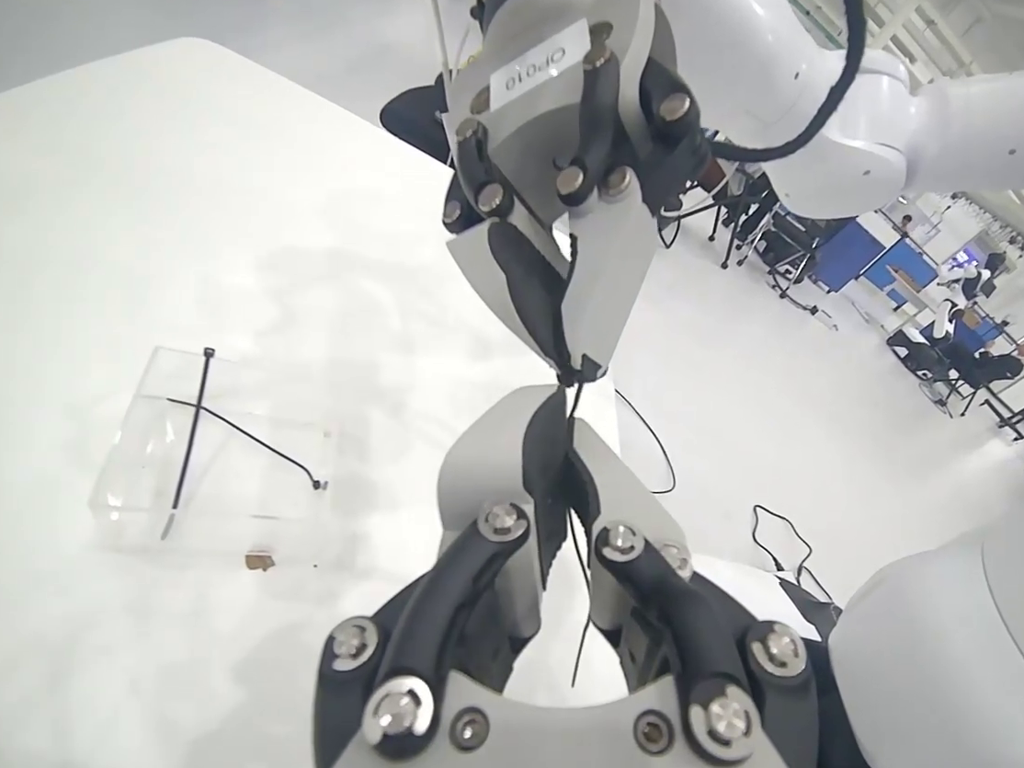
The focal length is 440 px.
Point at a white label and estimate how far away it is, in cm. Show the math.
Location: (569, 46)
Edge pixels: (490, 95), (590, 34)
Size in the image = sqrt((590 - 490)^2 + (95 - 34)^2) = 117 px
True size ≈ 3.4 cm
Distance from the camera = focal length * true size / size in the image = 440 * 3.4 / 117 = 12.8 cm
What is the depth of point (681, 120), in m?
0.111
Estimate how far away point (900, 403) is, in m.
3.433
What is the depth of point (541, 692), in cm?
25.4
